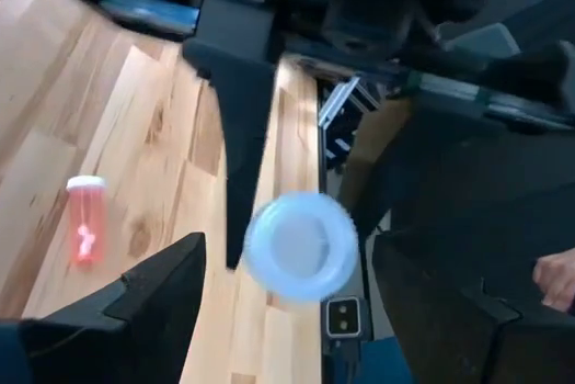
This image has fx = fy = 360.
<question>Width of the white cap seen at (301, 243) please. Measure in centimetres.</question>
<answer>3.3 cm.</answer>
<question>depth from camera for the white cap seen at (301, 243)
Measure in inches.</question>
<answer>4.1 in.</answer>
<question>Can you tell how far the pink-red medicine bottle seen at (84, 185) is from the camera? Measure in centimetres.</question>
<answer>27.5 cm.</answer>
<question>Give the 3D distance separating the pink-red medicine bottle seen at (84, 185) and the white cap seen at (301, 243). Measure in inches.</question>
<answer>9.0 in.</answer>
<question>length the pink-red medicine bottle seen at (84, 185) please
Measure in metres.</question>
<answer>0.067 m.</answer>
